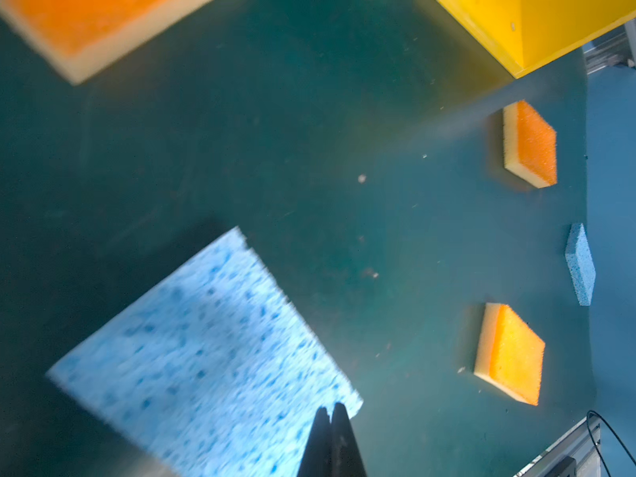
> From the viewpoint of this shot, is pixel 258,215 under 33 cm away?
yes
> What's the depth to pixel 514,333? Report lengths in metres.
0.256 m
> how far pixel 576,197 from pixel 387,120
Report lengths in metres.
0.518 m
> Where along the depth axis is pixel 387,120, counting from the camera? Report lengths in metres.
0.203 m
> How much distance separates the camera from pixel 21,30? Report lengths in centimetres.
9.4 cm
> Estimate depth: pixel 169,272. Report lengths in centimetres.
11.7 cm
